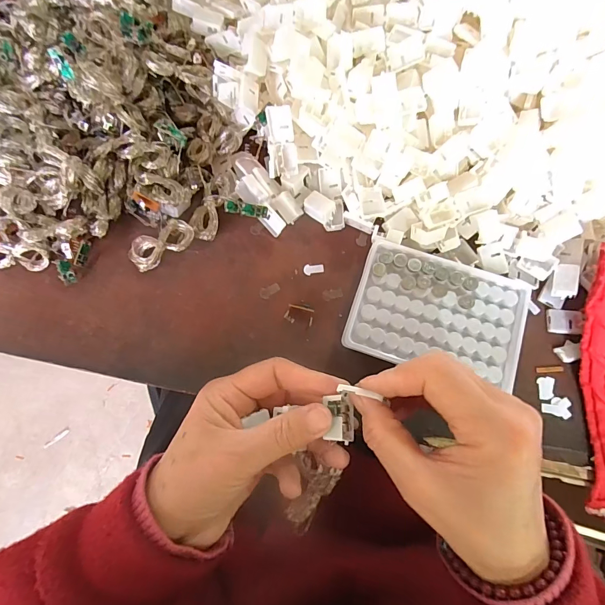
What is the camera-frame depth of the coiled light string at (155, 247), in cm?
32.1
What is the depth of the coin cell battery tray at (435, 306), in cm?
30.2
